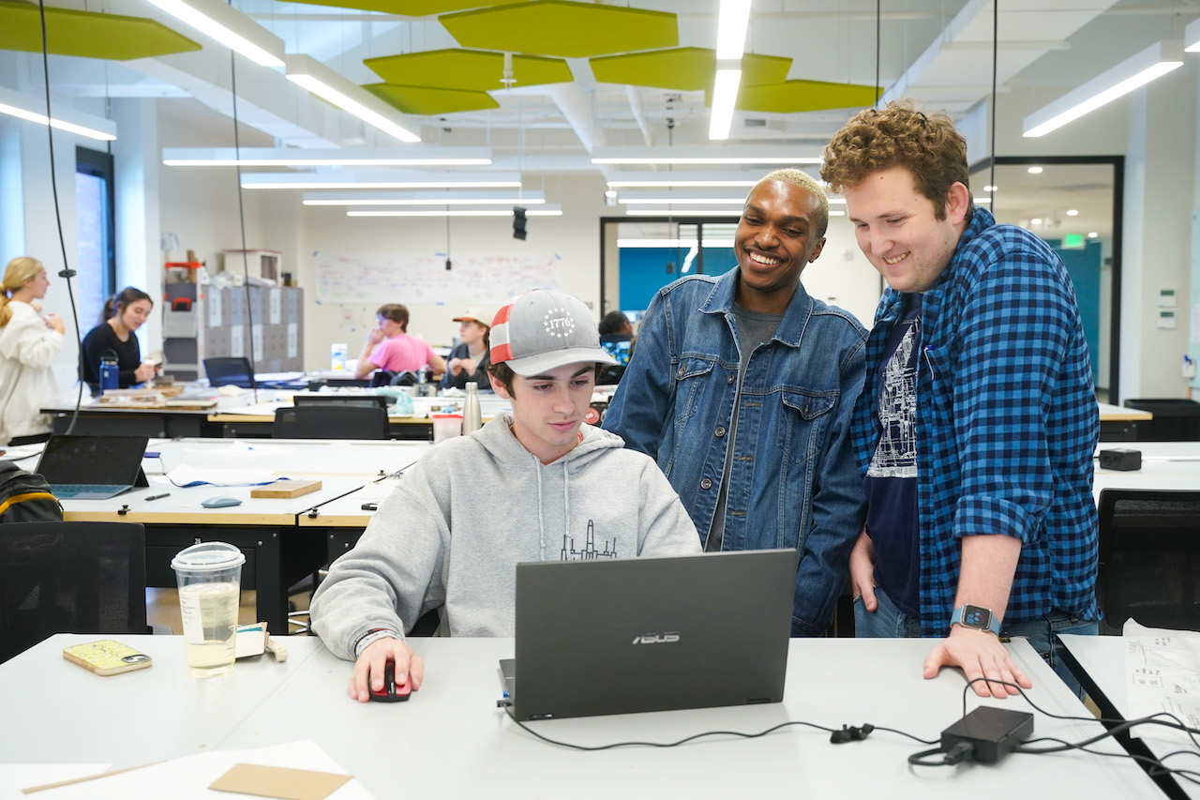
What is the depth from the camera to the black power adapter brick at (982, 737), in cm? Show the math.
Edges: (942, 731), (1028, 737)
Physical span across the line of sight ≈ 10.8 cm
Span in the image = √((1028 - 942)² + (737 - 731)²) = 86 px
Focal length ≈ 950 px
Depth = focal length × physical span / span in the image = 950 × 10.8 / 86 = 119.3 cm
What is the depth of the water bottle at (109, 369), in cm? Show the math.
Edges: (109, 349), (109, 390)
Physical span across the line of sight ≈ 26.9 cm
Span in the image = 390 - 349 = 41 px
Depth = focal length × physical span / span in the image = 950 × 26.9 / 41 = 623.3 cm
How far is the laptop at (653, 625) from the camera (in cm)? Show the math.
Edges: (515, 638), (791, 623)
Physical span across the line of sight ≈ 35.9 cm
Span in the image = √((791 - 515)² + (638 - 623)²) = 276 px
Depth = focal length × physical span / span in the image = 950 × 35.9 / 276 = 123.6 cm
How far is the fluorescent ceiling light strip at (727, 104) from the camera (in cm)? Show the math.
Edges: (728, 69), (719, 140)
Physical span across the line of sight ≈ 37.8 cm
Span in the image = √((728 - 719)² + (140 - 69)²) = 72 px
Depth = focal length × physical span / span in the image = 950 × 37.8 / 72 = 498.8 cm
